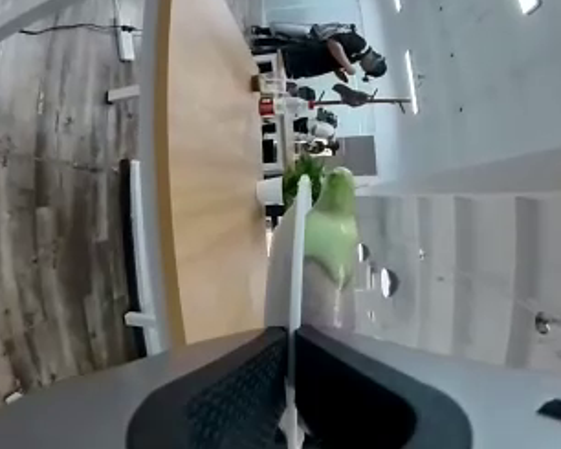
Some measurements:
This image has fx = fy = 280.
lens-to-spot at [63, 347] distance: 86 cm.
sensor-to-spot at [543, 176] distance: 101 cm.
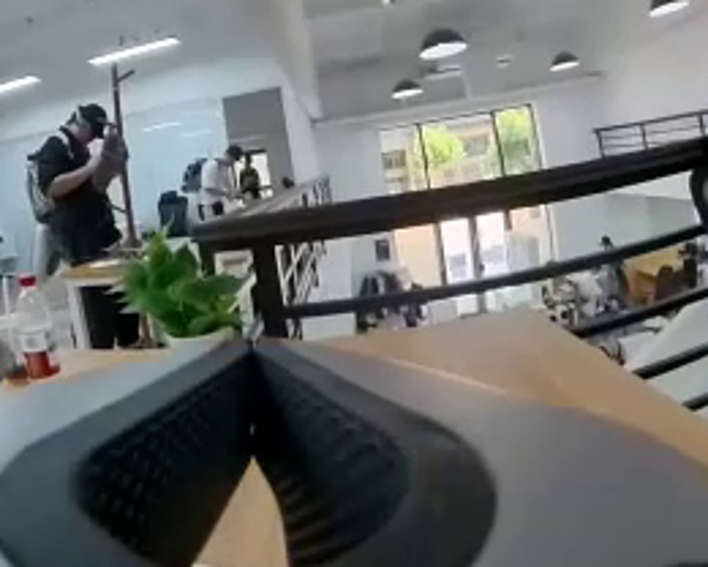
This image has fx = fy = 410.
lens-to-spot at [292, 227] distance: 92 cm.
sensor-to-spot at [279, 306] distance: 97 cm.
